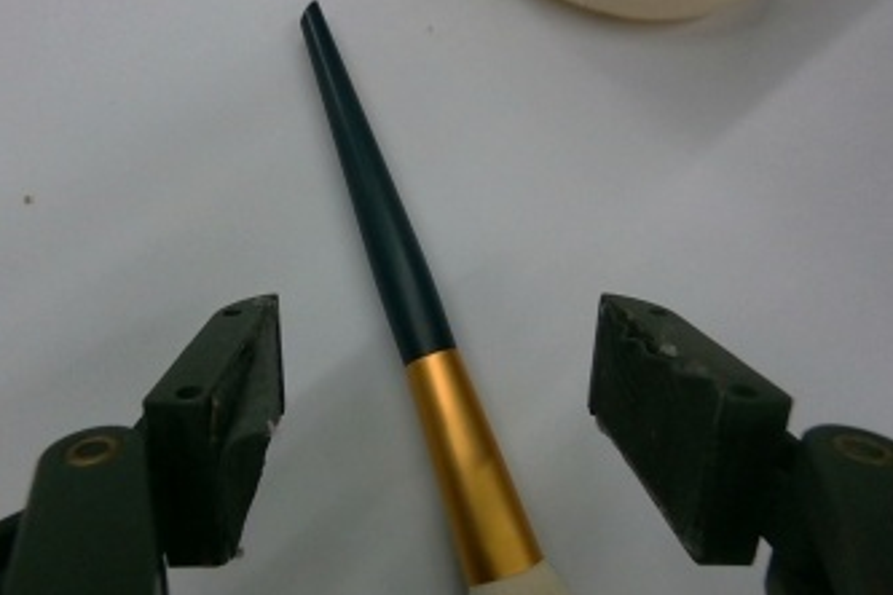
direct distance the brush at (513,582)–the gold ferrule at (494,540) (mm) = 9
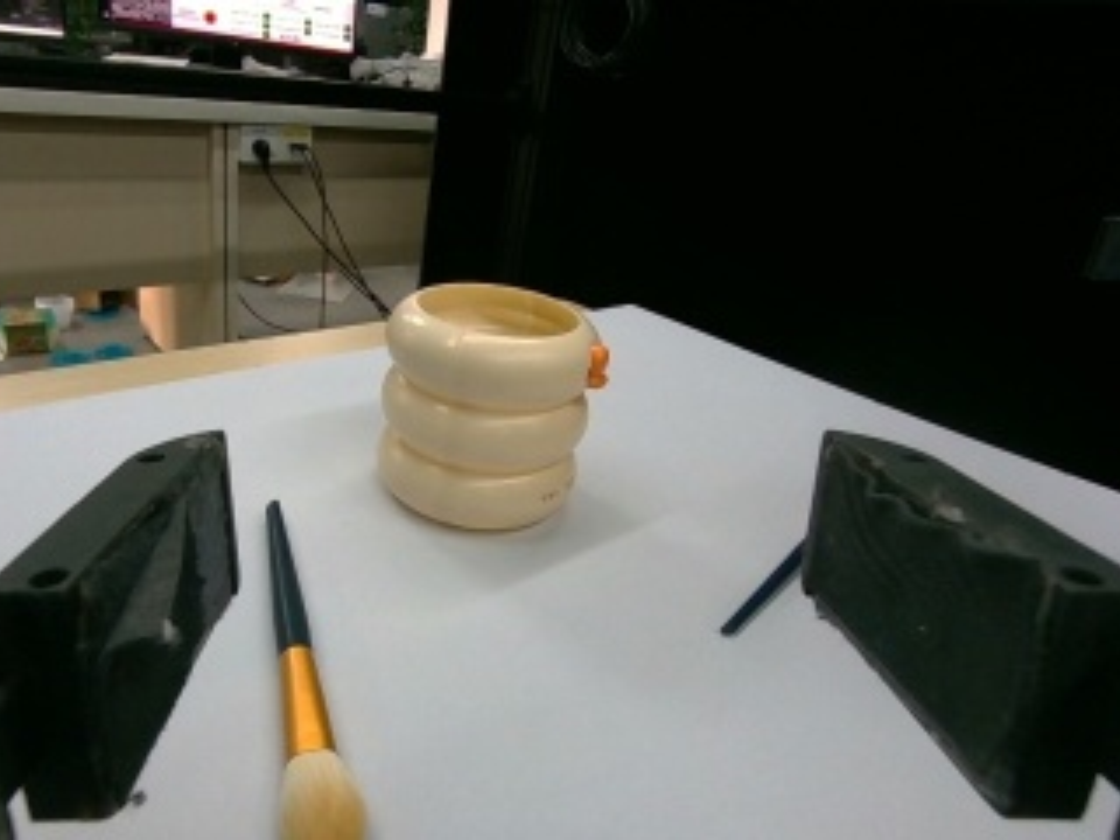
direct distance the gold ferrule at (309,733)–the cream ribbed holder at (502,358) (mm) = 165
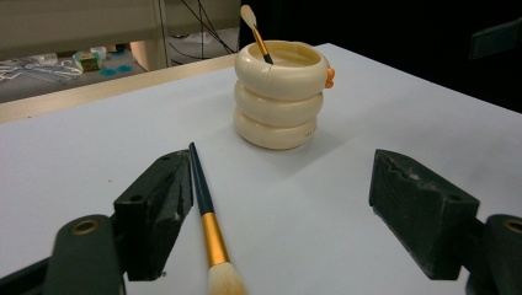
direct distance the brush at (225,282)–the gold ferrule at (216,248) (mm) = 29
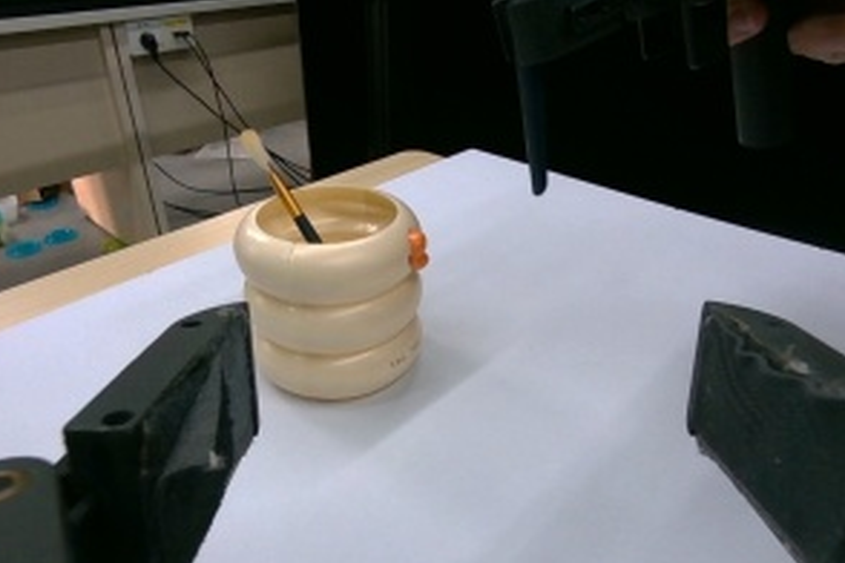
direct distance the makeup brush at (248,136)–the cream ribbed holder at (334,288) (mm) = 108
